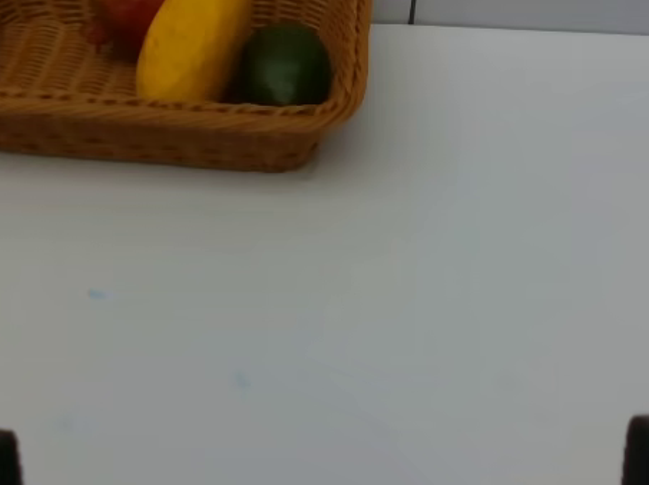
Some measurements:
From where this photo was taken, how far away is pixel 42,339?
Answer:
Estimated at 46.0 cm.
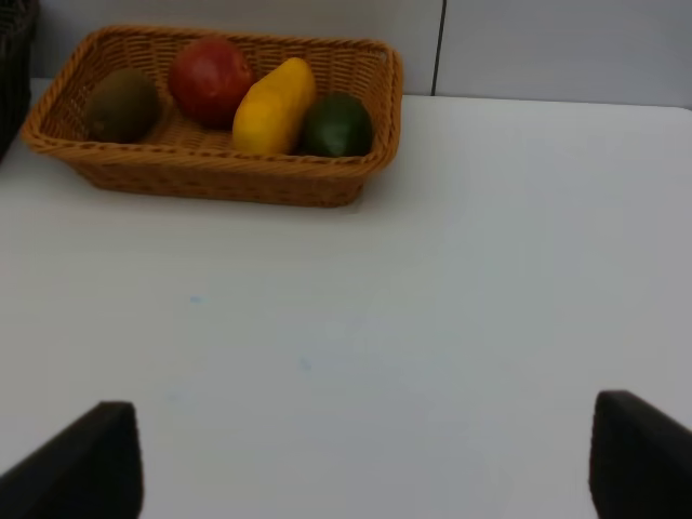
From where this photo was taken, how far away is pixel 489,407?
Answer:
Estimated at 43.2 cm.
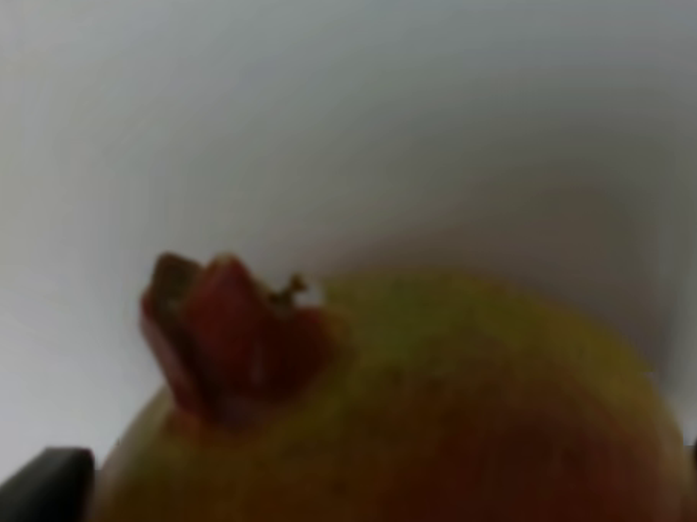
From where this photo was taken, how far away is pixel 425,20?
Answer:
Estimated at 12.3 cm.
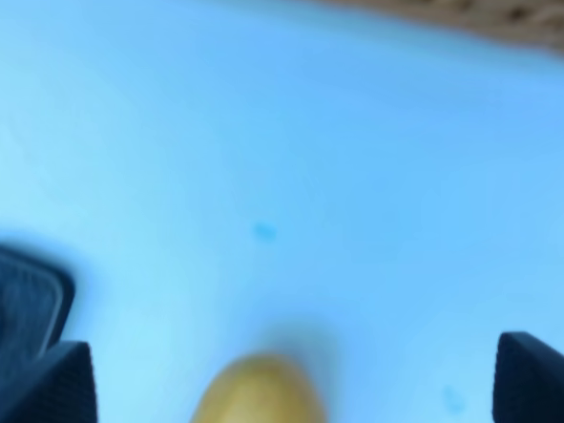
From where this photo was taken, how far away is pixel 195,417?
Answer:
Estimated at 25.4 cm.
